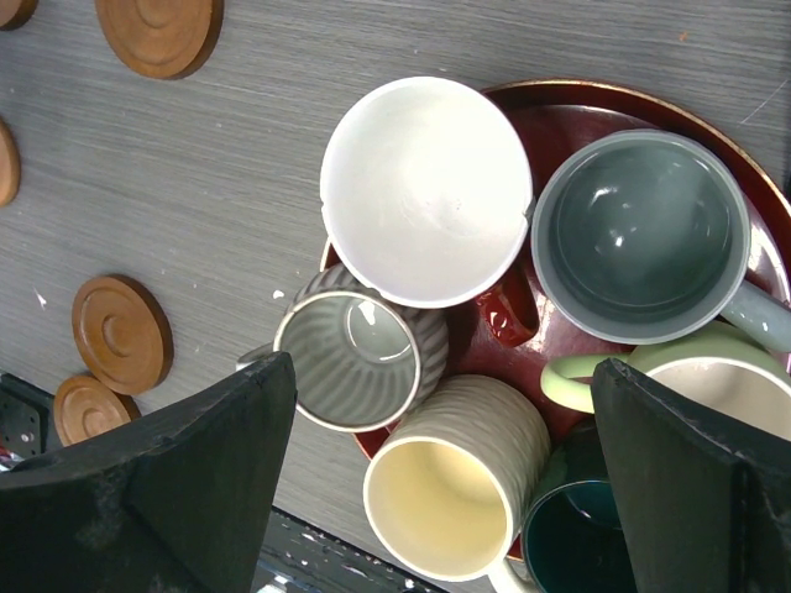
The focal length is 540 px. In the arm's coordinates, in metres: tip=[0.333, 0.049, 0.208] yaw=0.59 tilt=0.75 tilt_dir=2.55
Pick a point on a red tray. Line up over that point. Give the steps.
Red tray: at (562, 111)
Where the gripper would land: (534, 290)
Gap right in the picture ≈ 0.005 m
Gap up in the picture ≈ 0.095 m
Picture right, in the arm's axes = (cos(yaw), sin(yaw)) = (cos(0.59), sin(0.59)) = (0.831, 0.556)
Picture up, in the arm's axes = (-sin(yaw), cos(yaw)) = (-0.556, 0.831)
Move = gap right × picture right + gap up × picture up = 0.005 × (0.831, 0.556) + 0.095 × (-0.556, 0.831) = (-0.049, 0.082) m
New position = tip + move = (0.333, 0.049) + (-0.049, 0.082) = (0.284, 0.131) m
Distance to move = √((-0.049)² + 0.082²) = 0.096 m
Lined up to begin with (within 0.02 m)? 0.096 ≥ 0.02, so no
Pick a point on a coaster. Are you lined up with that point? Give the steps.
Coaster: at (163, 33)
Where the gripper would land: (534, 290)
Gap right in the picture ≈ -0.283 m
Gap up in the picture ≈ 0.164 m
Picture right, in the arm's axes = (cos(yaw), sin(yaw)) = (cos(0.59), sin(0.59)) = (0.831, 0.556)
Picture up, in the arm's axes = (-sin(yaw), cos(yaw)) = (-0.556, 0.831)
Move = gap right × picture right + gap up × picture up = -0.283 × (0.831, 0.556) + 0.164 × (-0.556, 0.831) = (-0.326, -0.021) m
New position = tip + move = (0.333, 0.049) + (-0.326, -0.021) = (0.007, 0.028) m
Distance to move = √((-0.326)² + (-0.021)²) = 0.327 m
Lined up (within 0.02 m)? 0.327 ≥ 0.02, so no
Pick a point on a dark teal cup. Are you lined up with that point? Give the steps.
Dark teal cup: at (574, 549)
Where the gripper would land: (534, 290)
Gap right in the picture ≈ 0.025 m
Gap up in the picture ≈ -0.158 m
Picture right, in the arm's axes = (cos(yaw), sin(yaw)) = (cos(0.59), sin(0.59)) = (0.831, 0.556)
Picture up, in the arm's axes = (-sin(yaw), cos(yaw)) = (-0.556, 0.831)
Move = gap right × picture right + gap up × picture up = 0.025 × (0.831, 0.556) + (-0.158) × (-0.556, 0.831) = (0.109, -0.117) m
New position = tip + move = (0.333, 0.049) + (0.109, -0.117) = (0.442, -0.068) m
Distance to move = √(0.109² + (-0.117)²) = 0.160 m
Lined up (within 0.02 m)? 0.160 ≥ 0.02, so no
